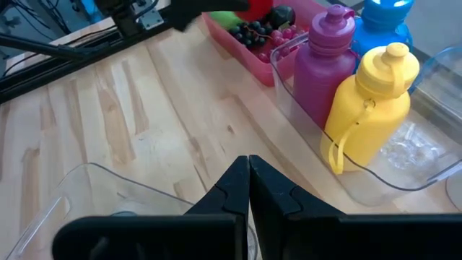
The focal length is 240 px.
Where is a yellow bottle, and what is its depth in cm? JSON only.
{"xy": [371, 105], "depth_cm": 22.9}
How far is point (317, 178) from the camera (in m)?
0.35
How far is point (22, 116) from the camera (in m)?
0.53
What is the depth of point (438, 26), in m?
0.54
